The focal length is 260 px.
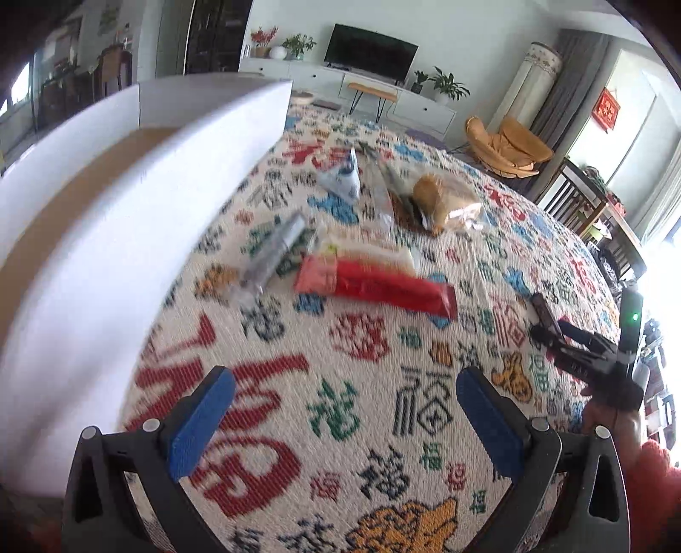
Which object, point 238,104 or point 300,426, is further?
point 238,104

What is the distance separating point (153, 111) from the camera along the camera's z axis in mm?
277

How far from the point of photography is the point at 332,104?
2093 mm

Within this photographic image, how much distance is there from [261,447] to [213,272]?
0.448 feet

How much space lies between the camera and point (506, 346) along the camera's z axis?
0.228 metres

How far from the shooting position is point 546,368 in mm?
226

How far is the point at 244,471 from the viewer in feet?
0.391

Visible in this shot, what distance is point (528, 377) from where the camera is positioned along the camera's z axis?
0.688ft

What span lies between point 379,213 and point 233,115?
177mm

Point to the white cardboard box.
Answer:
(106, 238)

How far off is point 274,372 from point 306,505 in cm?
9.0

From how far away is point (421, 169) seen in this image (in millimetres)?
411

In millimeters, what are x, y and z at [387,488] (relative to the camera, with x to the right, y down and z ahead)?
(28, 126, 133)

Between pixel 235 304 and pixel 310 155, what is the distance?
0.261m

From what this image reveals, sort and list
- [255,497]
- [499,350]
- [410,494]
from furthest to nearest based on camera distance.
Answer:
[499,350] → [410,494] → [255,497]

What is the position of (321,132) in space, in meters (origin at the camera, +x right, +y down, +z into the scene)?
(-0.041, -0.289, 0.409)

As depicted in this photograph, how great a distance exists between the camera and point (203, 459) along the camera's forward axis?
0.115 meters

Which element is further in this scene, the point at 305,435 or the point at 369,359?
the point at 369,359
